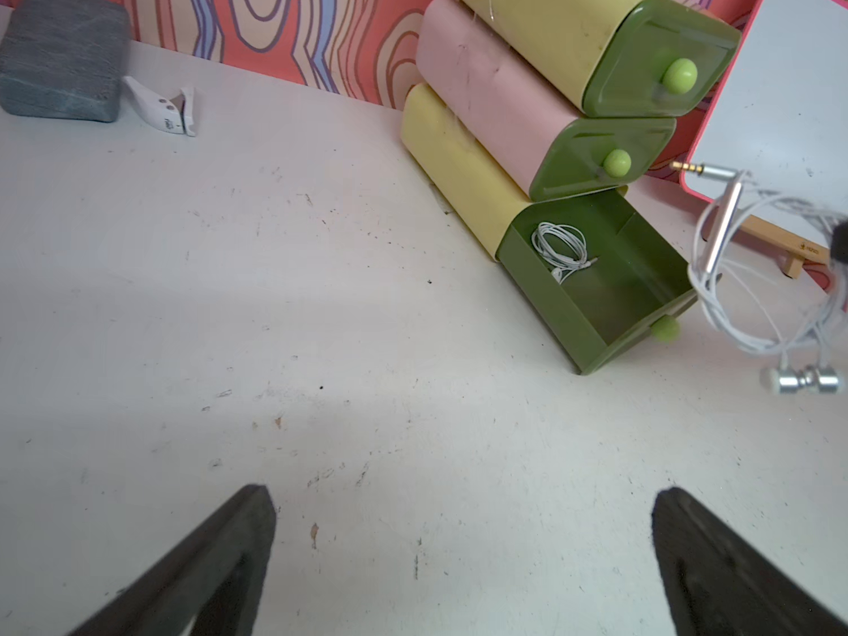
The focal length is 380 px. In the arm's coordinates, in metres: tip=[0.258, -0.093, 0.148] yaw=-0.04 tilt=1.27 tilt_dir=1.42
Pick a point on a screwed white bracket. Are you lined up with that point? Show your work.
Screwed white bracket: pixel (170, 114)
Spot straight below the gripper: (379, 601)
Gap right in the picture ≈ -0.234 m
Gap up in the picture ≈ 0.300 m
Picture right, in the arm's axes = (cos(yaw), sin(yaw)) = (cos(-0.04), sin(-0.04)) = (0.999, -0.040)
Picture up, in the arm's axes = (-sin(yaw), cos(yaw)) = (0.040, 0.999)
Move = gap right × picture right + gap up × picture up = -0.234 × (0.999, -0.040) + 0.300 × (0.040, 0.999) = (-0.222, 0.309) m
New position = tip + move = (0.258, -0.093) + (-0.222, 0.309) = (0.036, 0.216) m
Distance to move = √((-0.222)² + 0.309²) = 0.380 m
Lined up (within 0.02 m)? 0.380 ≥ 0.02, so no
